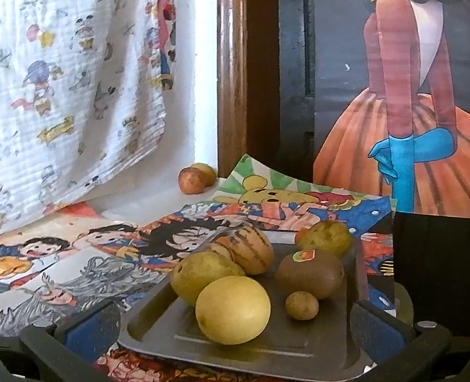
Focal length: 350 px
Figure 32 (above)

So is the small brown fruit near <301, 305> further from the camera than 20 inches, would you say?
nope
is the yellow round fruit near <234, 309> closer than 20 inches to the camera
yep
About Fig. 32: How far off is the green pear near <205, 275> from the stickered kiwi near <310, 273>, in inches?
3.7
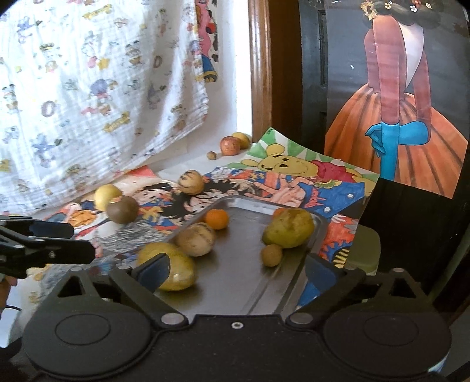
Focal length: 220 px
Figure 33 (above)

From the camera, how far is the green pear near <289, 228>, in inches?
10.7
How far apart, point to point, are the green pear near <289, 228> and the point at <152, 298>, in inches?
8.9
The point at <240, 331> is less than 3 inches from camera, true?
yep
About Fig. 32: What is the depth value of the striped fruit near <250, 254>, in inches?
14.8
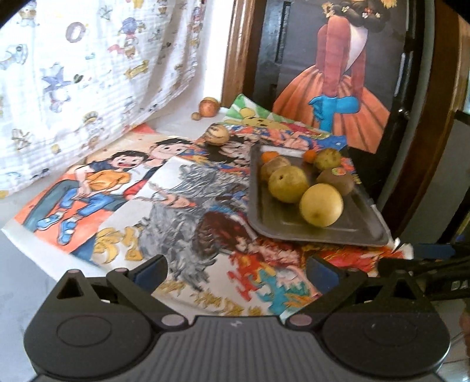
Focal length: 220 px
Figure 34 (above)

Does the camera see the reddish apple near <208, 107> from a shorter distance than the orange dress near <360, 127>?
yep
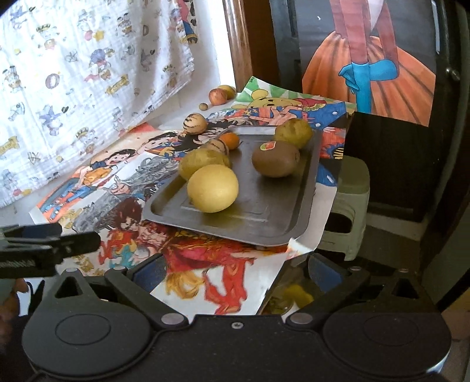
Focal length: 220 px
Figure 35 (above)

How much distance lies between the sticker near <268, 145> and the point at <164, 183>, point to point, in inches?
6.1
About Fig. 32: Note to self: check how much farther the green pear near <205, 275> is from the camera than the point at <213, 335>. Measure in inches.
1.8
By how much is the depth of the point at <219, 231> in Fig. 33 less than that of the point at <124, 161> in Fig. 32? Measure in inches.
12.3
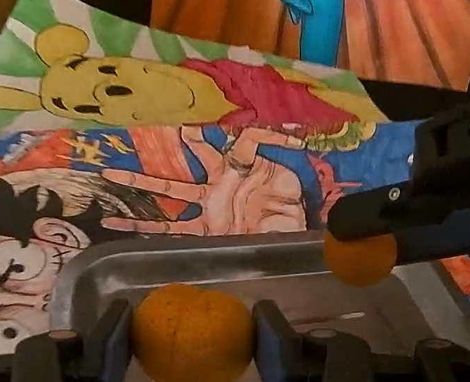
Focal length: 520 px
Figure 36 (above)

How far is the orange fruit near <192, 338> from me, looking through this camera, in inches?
4.8
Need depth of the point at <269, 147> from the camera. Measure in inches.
13.3
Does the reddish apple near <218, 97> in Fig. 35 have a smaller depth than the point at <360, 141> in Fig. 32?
yep
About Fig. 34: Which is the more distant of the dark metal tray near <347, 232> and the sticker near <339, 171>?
sticker
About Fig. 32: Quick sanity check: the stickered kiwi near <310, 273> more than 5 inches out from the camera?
yep
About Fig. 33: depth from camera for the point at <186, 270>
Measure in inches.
8.9
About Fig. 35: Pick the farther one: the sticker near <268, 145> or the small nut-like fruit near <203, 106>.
small nut-like fruit
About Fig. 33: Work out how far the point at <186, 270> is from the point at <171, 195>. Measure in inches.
10.2
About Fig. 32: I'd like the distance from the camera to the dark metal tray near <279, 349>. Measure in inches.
10.1
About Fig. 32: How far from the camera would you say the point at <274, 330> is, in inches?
11.2
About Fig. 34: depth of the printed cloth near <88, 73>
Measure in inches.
9.1
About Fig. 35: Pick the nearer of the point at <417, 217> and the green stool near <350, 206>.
green stool near <350, 206>
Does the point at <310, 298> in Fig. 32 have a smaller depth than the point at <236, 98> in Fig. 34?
yep
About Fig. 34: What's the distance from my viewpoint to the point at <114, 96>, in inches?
12.2
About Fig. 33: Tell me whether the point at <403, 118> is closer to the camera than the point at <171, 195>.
nope
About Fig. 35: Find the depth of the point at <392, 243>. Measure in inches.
34.1
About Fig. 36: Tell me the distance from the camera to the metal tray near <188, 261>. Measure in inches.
10.3
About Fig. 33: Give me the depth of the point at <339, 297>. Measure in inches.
2.4
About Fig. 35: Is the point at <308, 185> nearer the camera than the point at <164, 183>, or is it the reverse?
point at <308, 185>
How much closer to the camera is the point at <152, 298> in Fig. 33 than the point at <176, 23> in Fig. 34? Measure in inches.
13.0
